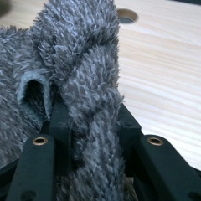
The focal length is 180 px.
Kindly provide the distance between the spot at pixel x=90, y=113 and the bunched grey fuzzy cloth at pixel x=79, y=84.
0.6 inches.
Kindly provide the distance between the spot at pixel x=52, y=91 and the spot at pixel x=197, y=188.
2.6 inches.
Kindly provide the distance between the spot at pixel x=63, y=136 and the spot at pixel x=49, y=77.
1.2 inches.
Kindly provide the distance between the spot at pixel x=160, y=61 and the spot at pixel x=101, y=105.
8.8 inches.
